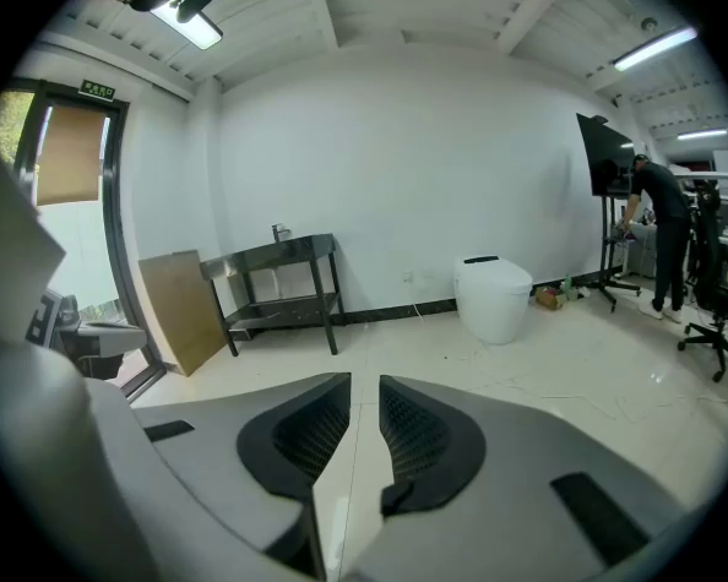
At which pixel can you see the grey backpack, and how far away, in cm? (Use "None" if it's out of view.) None
Locate a white toilet-like fixture and estimate the distance from the camera (cm). (Use "None" if it's out of view.) (494, 295), 97 centimetres
I'd like the distance from the camera to the spot at pixel (330, 300). 148 centimetres
